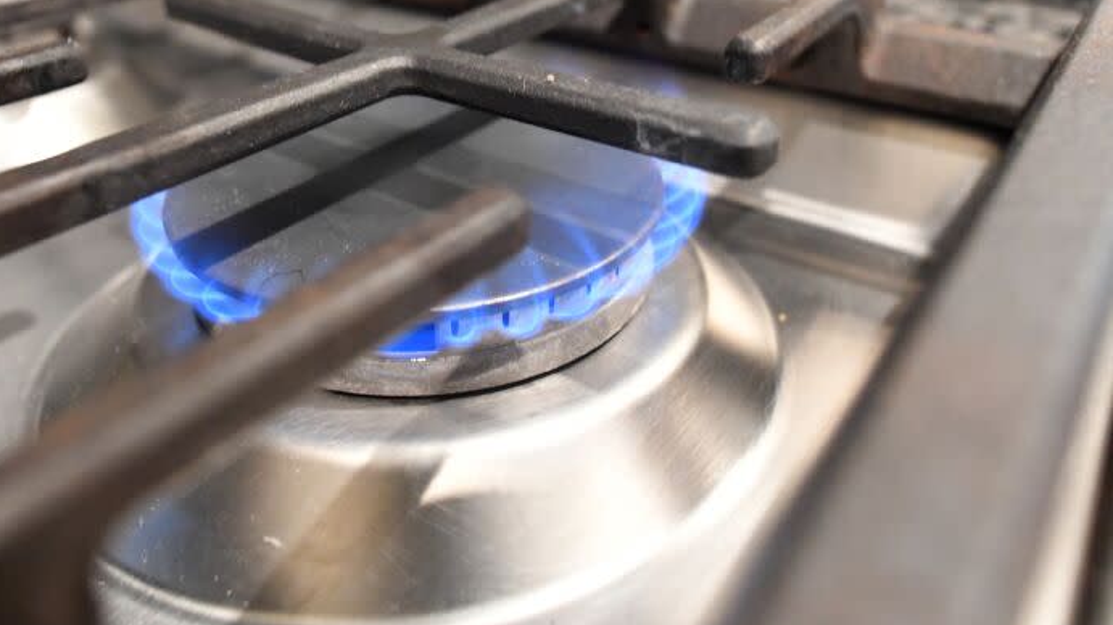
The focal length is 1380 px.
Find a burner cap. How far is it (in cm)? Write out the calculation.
Pixel: (403, 186)
Opposite edges: (137, 224), (678, 244)
Size in pixels = sqrt((678 - 137)^2 + (244 - 224)^2) = 541 px
Real size: about 8.7 cm
Distance from the camera = focal length * real size / size in pixels = 1380 * 8.7 / 541 = 22.2 cm
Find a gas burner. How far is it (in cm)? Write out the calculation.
Pixel: (443, 467)
Opposite edges: (115, 532), (772, 409)
Size in pixels = sqrt((772 - 115)^2 + (532 - 409)^2) = 668 px
Real size: about 9.4 cm
Distance from the camera = focal length * real size / size in pixels = 1380 * 9.4 / 668 = 19.4 cm
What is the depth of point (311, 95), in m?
0.22
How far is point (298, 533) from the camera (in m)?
0.19
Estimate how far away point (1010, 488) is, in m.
0.14
